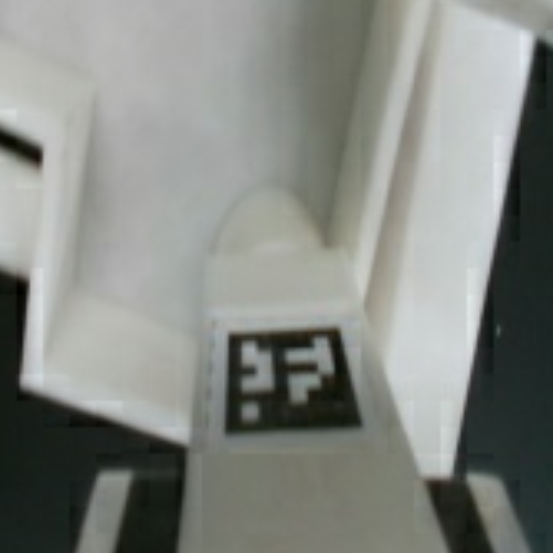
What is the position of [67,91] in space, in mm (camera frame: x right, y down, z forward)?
(-48, -24, 117)

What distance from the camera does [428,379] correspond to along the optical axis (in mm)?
125

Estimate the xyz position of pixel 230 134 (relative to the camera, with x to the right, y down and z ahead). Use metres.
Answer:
(-0.012, -0.021, 0.135)

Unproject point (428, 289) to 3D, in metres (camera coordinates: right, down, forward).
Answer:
(0.035, 0.002, 0.121)

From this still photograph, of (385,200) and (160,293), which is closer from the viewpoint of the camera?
(385,200)

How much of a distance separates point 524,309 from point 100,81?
0.407 feet

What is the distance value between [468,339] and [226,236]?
6.1 cm

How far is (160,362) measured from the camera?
13.0 centimetres

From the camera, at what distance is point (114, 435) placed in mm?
150

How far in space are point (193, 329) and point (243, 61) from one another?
44 millimetres

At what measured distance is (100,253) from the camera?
13.8 cm

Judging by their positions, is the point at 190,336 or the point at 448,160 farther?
the point at 190,336

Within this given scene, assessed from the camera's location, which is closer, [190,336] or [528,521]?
[190,336]

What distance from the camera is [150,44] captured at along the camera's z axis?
129 millimetres

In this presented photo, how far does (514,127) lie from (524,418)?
68 millimetres

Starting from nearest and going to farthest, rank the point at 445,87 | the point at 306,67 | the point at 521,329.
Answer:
the point at 445,87, the point at 306,67, the point at 521,329

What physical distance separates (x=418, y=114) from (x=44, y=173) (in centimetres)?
8.0

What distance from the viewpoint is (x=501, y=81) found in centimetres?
11.3

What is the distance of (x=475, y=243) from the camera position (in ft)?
0.390

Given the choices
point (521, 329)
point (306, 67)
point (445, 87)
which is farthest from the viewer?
point (521, 329)

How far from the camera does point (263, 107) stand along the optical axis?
0.443 ft

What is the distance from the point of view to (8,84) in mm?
108

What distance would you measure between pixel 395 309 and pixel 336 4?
4.6 centimetres
